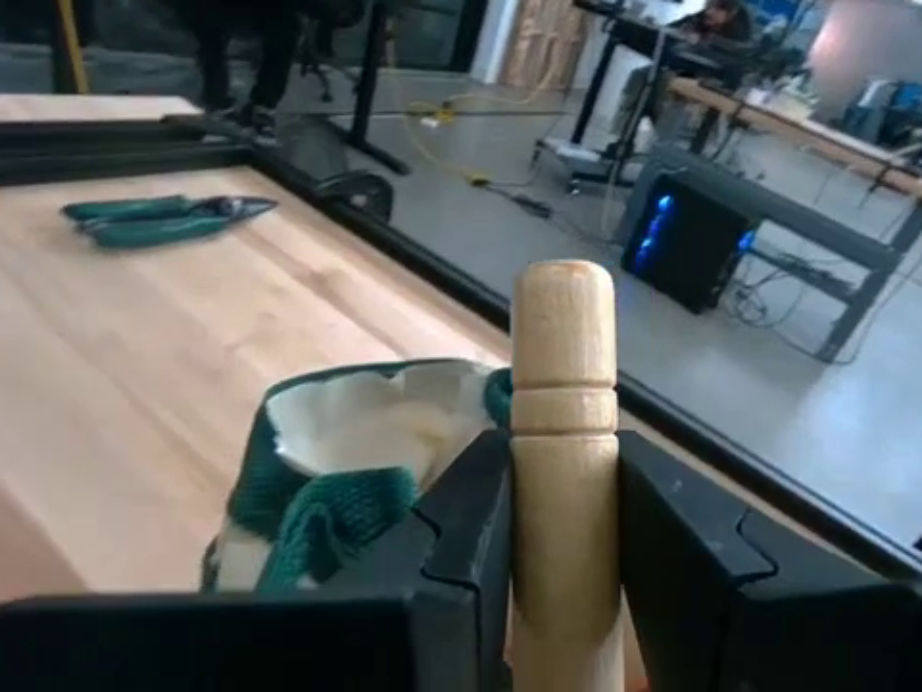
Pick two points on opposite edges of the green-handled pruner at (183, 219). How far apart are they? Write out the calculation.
True size ≈ 13.8 cm
Edge pixels: (76, 227), (258, 215)
Size in pixels = √((258 − 76)² + (227 − 215)²) = 182 px
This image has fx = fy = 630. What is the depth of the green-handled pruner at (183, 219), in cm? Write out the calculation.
Depth = focal length × true size ÷ size in pixels = 630 × 13.8 ÷ 182 = 47.8 cm
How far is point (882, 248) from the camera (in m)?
2.82
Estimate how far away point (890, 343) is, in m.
3.44
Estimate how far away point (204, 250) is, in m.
0.47
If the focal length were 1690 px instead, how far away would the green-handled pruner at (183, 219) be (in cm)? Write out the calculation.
Depth = focal length × true size ÷ size in pixels = 1690 × 13.8 ÷ 182 = 128.1 cm
